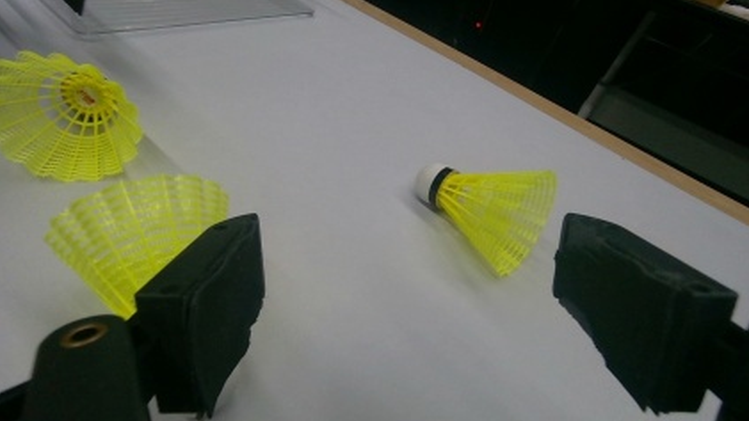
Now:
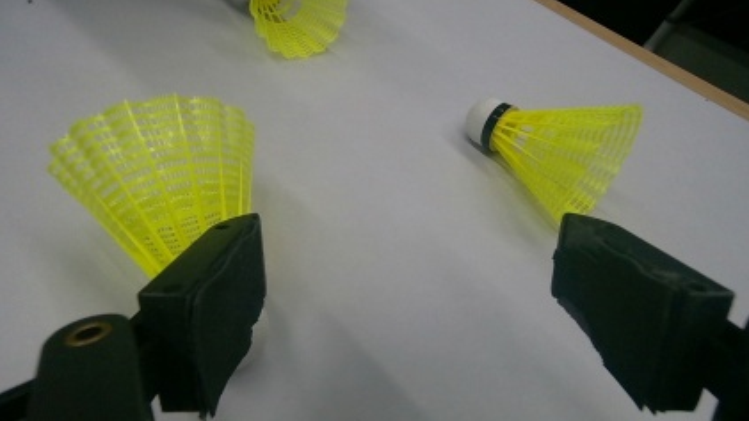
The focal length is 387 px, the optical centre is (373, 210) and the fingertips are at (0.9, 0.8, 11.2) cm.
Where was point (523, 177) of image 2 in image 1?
[466, 230]
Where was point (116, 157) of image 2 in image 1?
[110, 227]
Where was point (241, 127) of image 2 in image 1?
[217, 197]
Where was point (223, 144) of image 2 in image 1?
[201, 213]
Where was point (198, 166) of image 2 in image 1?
[180, 233]
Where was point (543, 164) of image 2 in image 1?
[482, 219]
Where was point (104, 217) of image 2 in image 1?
[93, 279]
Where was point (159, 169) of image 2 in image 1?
[147, 237]
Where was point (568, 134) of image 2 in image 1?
[500, 193]
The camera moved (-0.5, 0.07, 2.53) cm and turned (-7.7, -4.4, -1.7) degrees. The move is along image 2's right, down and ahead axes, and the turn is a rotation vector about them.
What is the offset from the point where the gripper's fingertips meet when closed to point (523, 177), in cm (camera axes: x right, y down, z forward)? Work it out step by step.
Same point in image 1: (466, 230)
Lens distortion: small
Corrected for the turn = (466, 230) rotated by (7.7, 4.4, 1.7) degrees = (498, 181)
Parallax in x = 498 - 523 = -25 px
Pixels from centre = 498 - 373 = 125 px
Depth = (focal length × move right - pixels from centre × move ahead) / parallax = (387 × (-0.5) - 125 × 2.53) / (-25) = (-193.5 - 316.25) / (-25) = -509.75 / (-25) = 20.4 cm
Right of the camera = (x - centre x) × depth / focal length = (523 - 373) × 20.4 / 387 = 7.9 cm
Down from the camera = (y - centre y) × depth / focal length = (177 - 210) × 20.4 / 387 = -1.7 cm
From the fingertips = (right, down, depth) - fingertips = (7.9, -1.7, 20.4) - (0.9, 0.8, 11.2) = (7.0, -2.5, 9.2) cm
Between the fingers? no
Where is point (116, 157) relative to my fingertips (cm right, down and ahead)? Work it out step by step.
Same point in image 1: (110, 227)
Lens distortion: small
Corrected for the turn = (110, 227) rotated by (7.7, 4.4, 1.7) degrees = (151, 168)
Parallax in x = 151 - 116 = 35 px
Pixels from centre = 151 - 373 = -222 px
Depth = (focal length × move right - pixels from centre × move ahead) / parallax = (387 × (-0.5) - (-222) × 2.53) / 35 = (-193.5 - (-561.66)) / 35 = 368.16 / 35 = 10.5 cm
Right of the camera = (x - centre x) × depth / focal length = (116 - 373) × 10.5 / 387 = -7.0 cm
Down from the camera = (y - centre y) × depth / focal length = (157 - 210) × 10.5 / 387 = -1.4 cm
From the fingertips = (right, down, depth) - fingertips = (-7.0, -1.4, 10.5) - (0.9, 0.8, 11.2) = (-7.9, -2.2, -0.7) cm
Between the fingers? no
